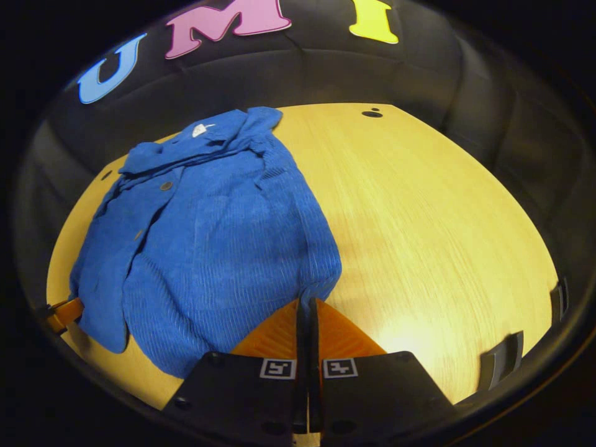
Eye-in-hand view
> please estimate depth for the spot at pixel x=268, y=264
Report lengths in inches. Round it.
Roughly 7 inches.
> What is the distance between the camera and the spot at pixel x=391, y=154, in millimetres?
Roughly 276 millimetres.
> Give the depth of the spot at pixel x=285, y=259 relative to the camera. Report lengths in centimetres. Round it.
Looks like 17 centimetres.
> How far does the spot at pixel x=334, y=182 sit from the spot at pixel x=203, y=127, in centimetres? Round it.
~44 centimetres
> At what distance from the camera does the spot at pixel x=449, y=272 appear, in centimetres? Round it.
It's 14 centimetres away.
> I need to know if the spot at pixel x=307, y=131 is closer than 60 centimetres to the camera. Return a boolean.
True
